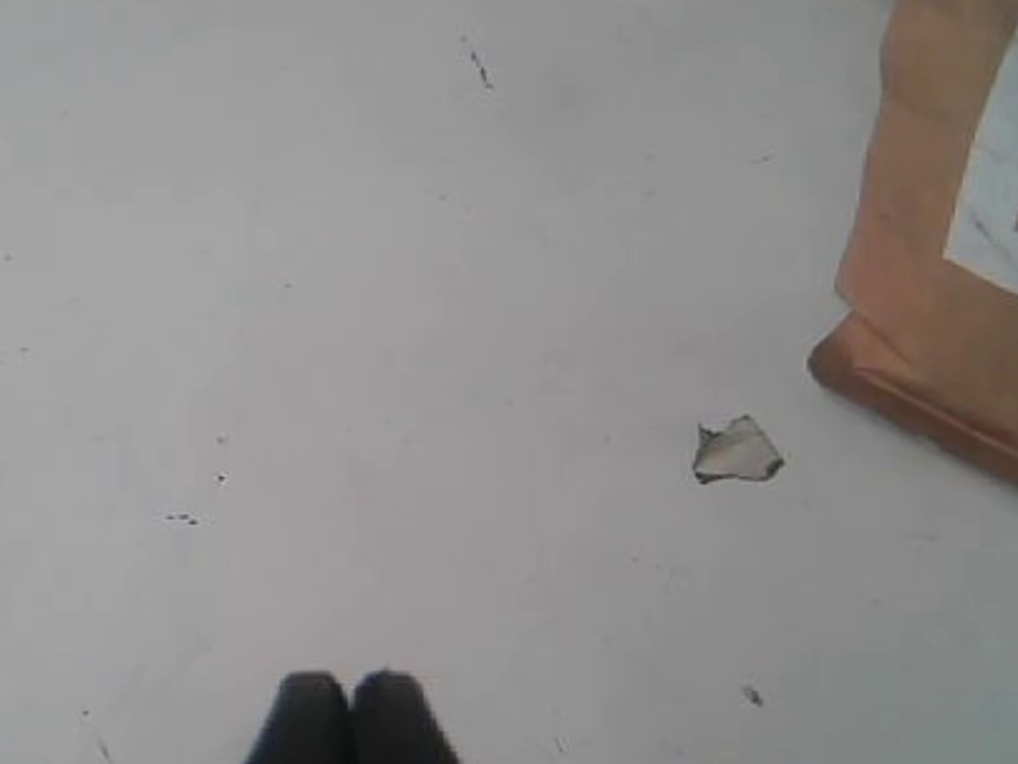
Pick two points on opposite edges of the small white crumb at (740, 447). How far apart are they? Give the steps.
Physical size ≈ 1.9 cm
Opposite edges: (695, 450), (776, 446)
Apparent size = sqrt((776 - 695)^2 + (450 - 446)^2) = 81 px
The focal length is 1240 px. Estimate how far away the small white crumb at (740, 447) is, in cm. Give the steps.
Distance = focal length * physical size / apparent size = 1240 * 1.9 / 81 = 29.1 cm
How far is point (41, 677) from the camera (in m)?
0.305
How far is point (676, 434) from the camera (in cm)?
32.2
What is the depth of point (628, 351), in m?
0.348
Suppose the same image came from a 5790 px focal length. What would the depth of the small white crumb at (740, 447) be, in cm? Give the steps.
Distance = focal length * physical size / apparent size = 5790 * 1.9 / 81 = 135.8 cm
